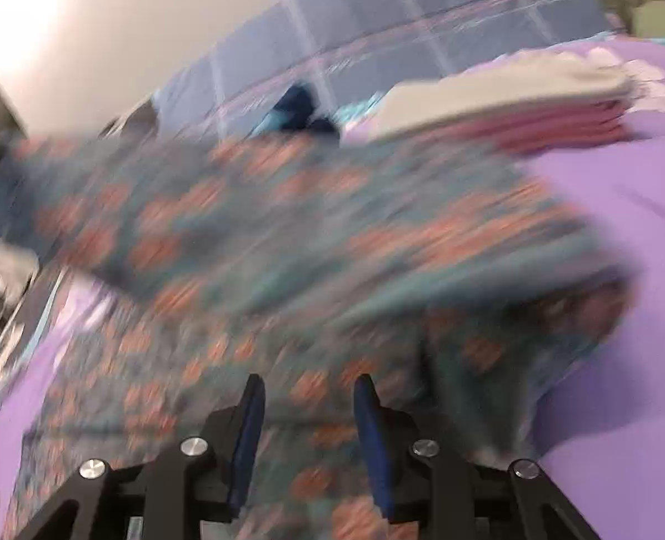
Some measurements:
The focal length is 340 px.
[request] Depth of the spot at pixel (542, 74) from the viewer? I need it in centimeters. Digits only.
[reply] 22.4
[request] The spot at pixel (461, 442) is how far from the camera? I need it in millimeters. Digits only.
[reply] 91
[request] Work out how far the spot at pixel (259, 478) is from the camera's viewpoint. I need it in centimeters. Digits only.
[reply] 12.1
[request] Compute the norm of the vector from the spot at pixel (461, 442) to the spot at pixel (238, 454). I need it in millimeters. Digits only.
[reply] 67
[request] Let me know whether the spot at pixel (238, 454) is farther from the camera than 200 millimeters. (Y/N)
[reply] N
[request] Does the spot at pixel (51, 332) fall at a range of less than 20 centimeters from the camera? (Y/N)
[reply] N
